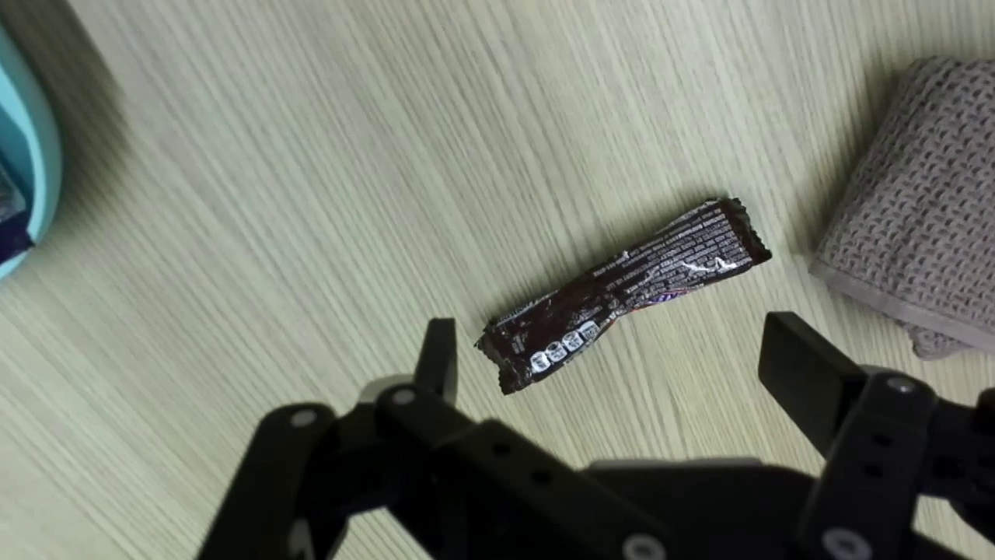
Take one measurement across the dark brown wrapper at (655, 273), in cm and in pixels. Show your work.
Actual span: about 12.4 cm
Opposite edges: (491, 361), (750, 223)
Span in the image = sqrt((750 - 491)^2 + (361 - 223)^2) = 293 px
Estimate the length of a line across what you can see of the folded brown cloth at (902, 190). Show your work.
Actual span: about 9.7 cm
Opposite edges: (902, 74), (902, 327)
Span in the image = 327 - 74 = 253 px
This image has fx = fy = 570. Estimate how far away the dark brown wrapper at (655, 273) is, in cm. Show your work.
Distance from the camera = focal length * actual span / span in the image = 570 * 12.4 / 293 = 24.1 cm
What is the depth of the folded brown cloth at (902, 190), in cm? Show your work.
Distance from the camera = focal length * actual span / span in the image = 570 * 9.7 / 253 = 21.9 cm
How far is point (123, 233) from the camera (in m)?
0.246
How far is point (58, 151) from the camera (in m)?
0.211
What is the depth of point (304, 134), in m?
0.231
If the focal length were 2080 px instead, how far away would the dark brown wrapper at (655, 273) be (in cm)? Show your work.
Distance from the camera = focal length * actual span / span in the image = 2080 * 12.4 / 293 = 88.0 cm
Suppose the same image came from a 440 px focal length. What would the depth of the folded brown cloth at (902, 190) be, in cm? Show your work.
Distance from the camera = focal length * actual span / span in the image = 440 * 9.7 / 253 = 16.9 cm
